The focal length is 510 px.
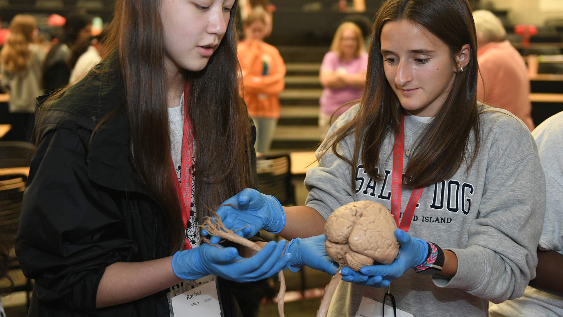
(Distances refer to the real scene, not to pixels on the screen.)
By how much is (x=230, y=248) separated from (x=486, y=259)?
0.59 meters

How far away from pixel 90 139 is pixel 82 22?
3.62 m

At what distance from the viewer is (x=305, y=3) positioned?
9.89m

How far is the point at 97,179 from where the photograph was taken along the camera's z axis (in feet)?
3.49

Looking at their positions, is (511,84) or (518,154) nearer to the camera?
(518,154)

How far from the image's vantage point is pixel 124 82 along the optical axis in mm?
1177

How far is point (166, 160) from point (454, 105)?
2.55 feet

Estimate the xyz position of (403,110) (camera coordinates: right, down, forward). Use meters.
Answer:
(0.35, -0.14, 1.45)

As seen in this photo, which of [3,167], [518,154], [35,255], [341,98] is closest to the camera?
[35,255]

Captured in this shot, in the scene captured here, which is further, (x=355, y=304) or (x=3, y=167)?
(x=3, y=167)

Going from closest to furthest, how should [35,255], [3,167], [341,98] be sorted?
[35,255] → [3,167] → [341,98]

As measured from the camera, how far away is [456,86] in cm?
138

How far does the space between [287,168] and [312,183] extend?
1.91 m

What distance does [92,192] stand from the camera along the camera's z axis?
109cm

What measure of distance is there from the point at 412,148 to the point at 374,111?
0.51 feet

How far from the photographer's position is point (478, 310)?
1334mm

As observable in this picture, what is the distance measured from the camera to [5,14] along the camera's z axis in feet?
27.9

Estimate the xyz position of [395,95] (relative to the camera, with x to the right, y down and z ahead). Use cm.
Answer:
(33, -18, 145)

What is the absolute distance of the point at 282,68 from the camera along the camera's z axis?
4.44 m

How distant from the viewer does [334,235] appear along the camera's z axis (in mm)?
1188

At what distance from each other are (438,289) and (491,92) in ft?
7.66

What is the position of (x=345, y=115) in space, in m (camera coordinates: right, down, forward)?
(0.20, -0.13, 1.56)

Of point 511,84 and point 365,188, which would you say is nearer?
point 365,188
